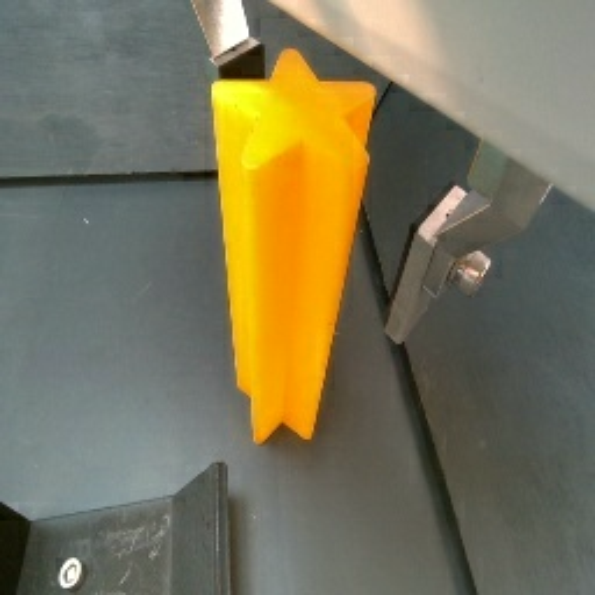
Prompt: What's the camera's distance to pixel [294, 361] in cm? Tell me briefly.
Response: Depth: 17 cm.

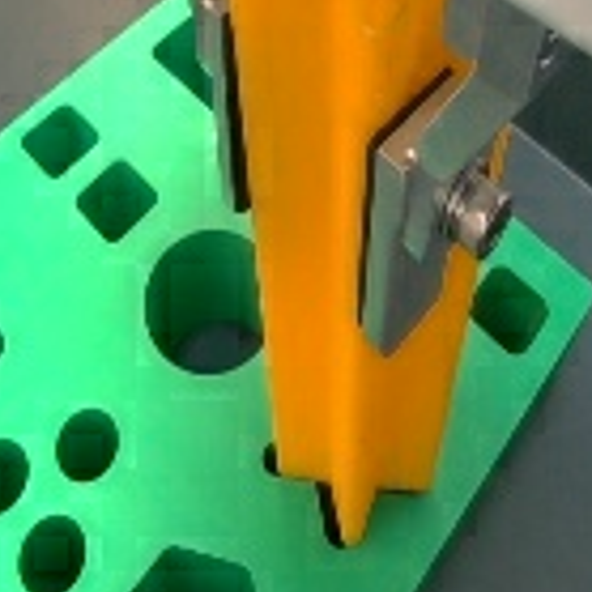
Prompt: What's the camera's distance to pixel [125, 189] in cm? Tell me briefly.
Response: Depth: 30 cm.

